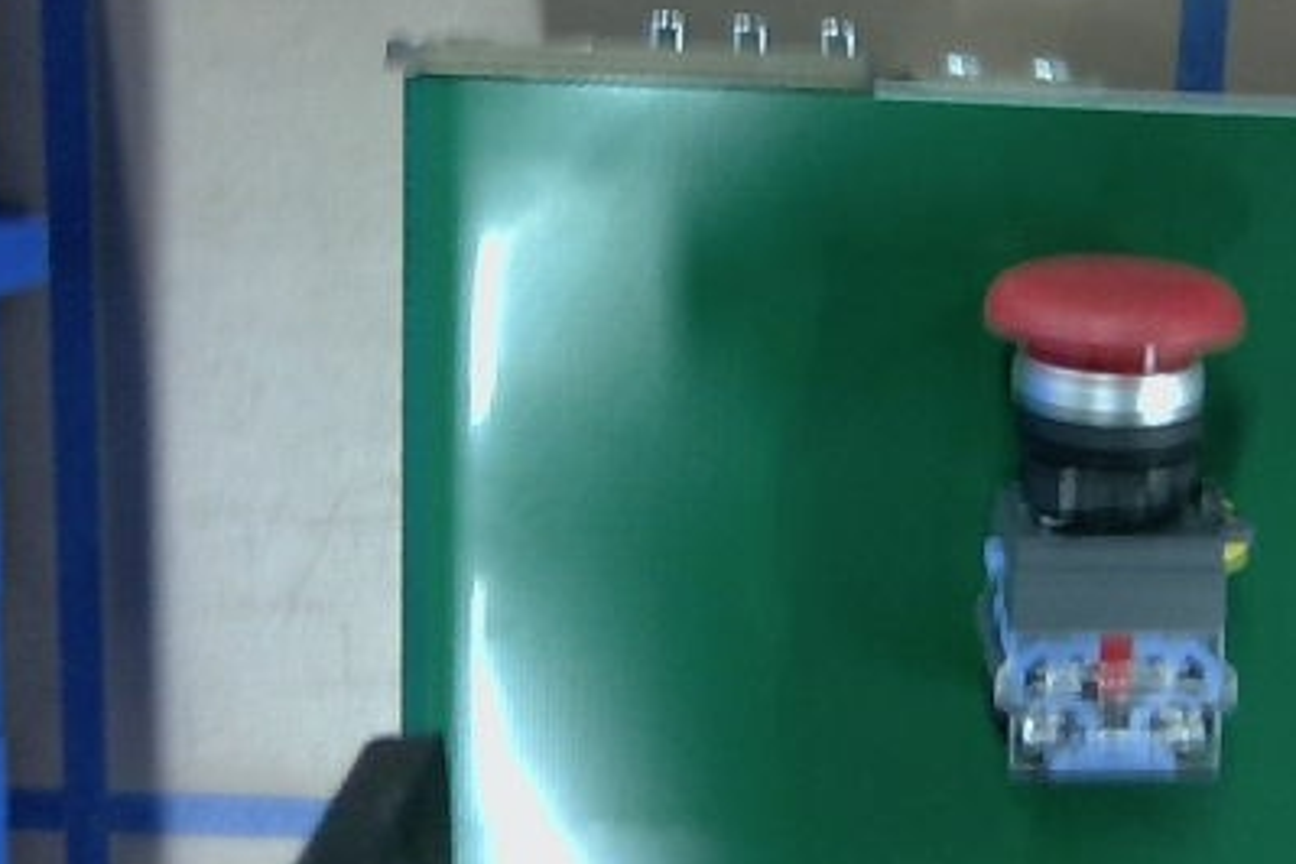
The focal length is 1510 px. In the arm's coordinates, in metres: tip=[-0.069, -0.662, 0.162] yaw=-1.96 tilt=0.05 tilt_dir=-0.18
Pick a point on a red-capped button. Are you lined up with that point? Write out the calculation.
Red-capped button: pixel (1080, 313)
Where the gripper would land: (888, 523)
Gap right in the picture ~ 0.031 m
Gap up in the picture ~ 0.037 m
Picture right, in the arm's axes = (cos(yaw), sin(yaw)) = (cos(-1.96), sin(-1.96)) = (-0.379, -0.925)
Picture up, in the arm's axes = (-sin(yaw), cos(yaw)) = (0.925, -0.379)
Move = gap right * picture right + gap up * picture up = 0.031 * (-0.379, -0.925) + 0.037 * (0.925, -0.379) = (0.022, -0.043) m
Goal = tip + move = (-0.069, -0.662) + (0.022, -0.043) = (-0.047, -0.705) m
Length of the move = sqrt(0.022**2 + (-0.043)**2) = 0.048 m
Lined up (within 0.02 m)? 0.048 >= 0.02, so no
